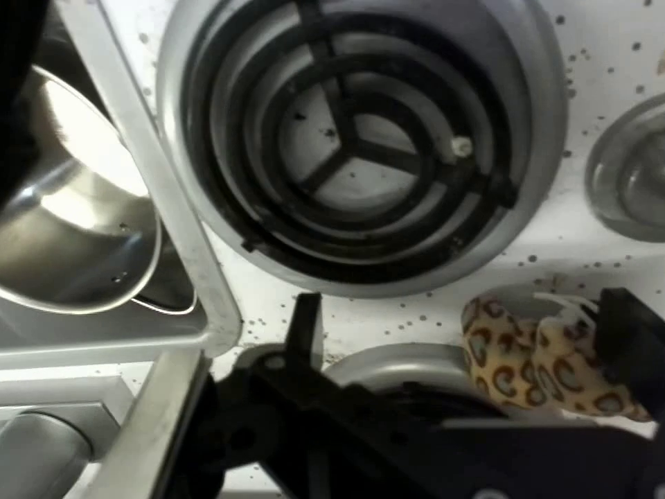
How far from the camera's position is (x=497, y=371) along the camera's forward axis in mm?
178

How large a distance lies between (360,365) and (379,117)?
115mm

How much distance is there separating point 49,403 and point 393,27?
0.858 feet

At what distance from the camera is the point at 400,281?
191 mm

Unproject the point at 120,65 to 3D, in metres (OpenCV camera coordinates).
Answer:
(-0.071, -0.063, 0.180)

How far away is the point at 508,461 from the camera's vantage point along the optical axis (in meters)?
0.08

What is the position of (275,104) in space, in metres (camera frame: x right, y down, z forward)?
(-0.018, -0.047, 0.169)

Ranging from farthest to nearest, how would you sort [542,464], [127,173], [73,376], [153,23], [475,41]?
[73,376] → [127,173] → [153,23] → [475,41] → [542,464]

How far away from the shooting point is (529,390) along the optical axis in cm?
17.2

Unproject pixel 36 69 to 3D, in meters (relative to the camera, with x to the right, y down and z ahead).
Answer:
(-0.106, -0.065, 0.193)

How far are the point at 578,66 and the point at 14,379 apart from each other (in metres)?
0.32

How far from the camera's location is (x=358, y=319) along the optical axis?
8.80 inches

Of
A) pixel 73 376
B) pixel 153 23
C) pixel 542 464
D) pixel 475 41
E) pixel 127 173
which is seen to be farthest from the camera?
pixel 73 376

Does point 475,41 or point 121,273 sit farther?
point 121,273

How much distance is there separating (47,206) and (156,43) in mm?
101

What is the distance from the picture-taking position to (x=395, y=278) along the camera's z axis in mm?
190

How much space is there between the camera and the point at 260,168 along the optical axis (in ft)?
0.61

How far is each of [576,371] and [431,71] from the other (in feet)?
0.34

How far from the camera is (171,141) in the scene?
7.28 inches

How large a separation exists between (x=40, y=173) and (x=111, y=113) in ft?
0.18

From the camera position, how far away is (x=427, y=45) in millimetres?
146

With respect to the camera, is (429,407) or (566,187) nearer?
(566,187)
